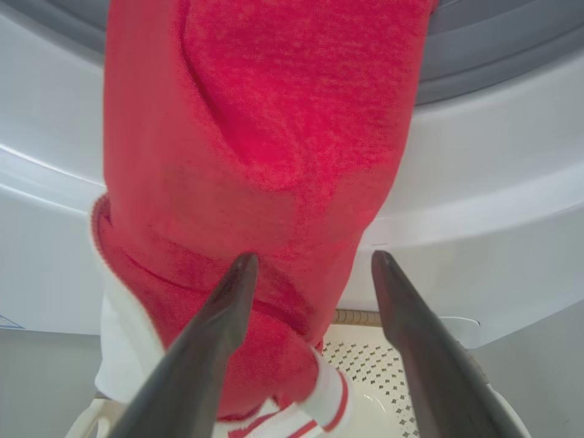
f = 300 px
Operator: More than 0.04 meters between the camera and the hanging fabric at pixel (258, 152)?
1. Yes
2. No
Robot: 1. Yes
